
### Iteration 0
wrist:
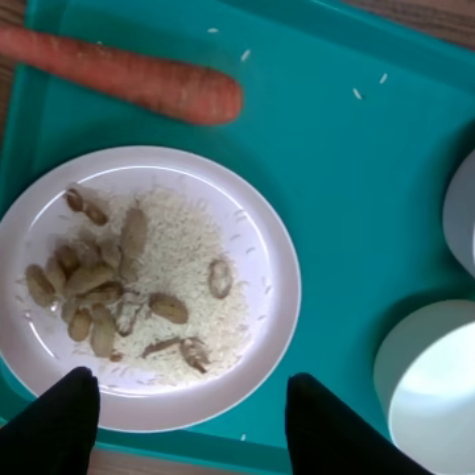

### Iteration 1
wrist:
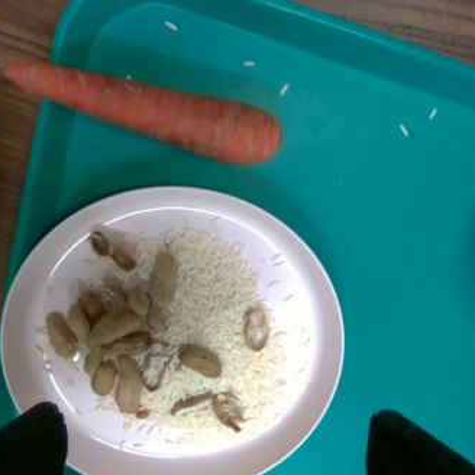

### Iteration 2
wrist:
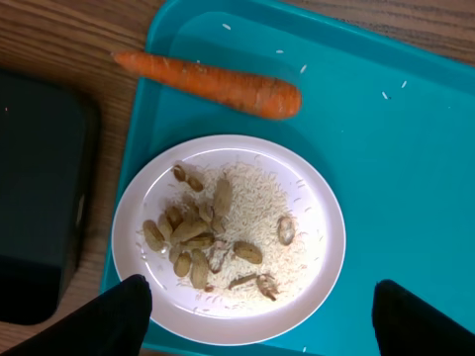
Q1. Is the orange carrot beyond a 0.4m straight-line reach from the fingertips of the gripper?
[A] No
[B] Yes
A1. A

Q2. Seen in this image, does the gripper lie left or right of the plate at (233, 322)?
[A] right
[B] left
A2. A

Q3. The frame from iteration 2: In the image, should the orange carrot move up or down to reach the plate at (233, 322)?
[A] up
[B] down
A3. B

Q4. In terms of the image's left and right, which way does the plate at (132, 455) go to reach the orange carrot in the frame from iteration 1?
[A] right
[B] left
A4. A

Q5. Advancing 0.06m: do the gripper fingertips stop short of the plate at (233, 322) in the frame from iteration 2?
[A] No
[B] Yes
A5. B

